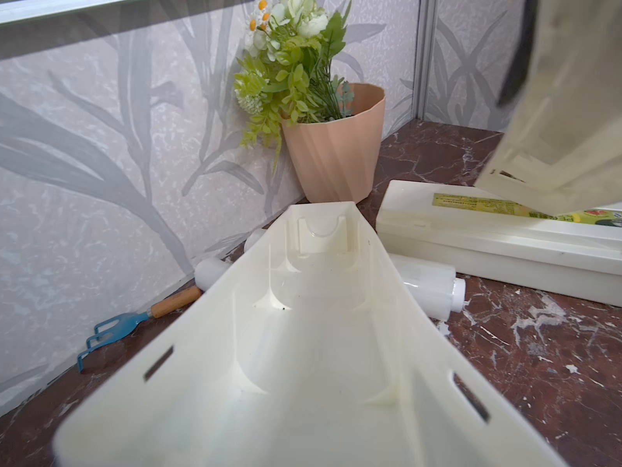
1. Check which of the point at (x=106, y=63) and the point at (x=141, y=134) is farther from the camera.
The point at (x=141, y=134)
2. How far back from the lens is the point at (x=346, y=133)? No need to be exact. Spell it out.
Forty-three centimetres
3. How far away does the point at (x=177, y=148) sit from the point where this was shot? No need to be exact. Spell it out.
Forty-three centimetres
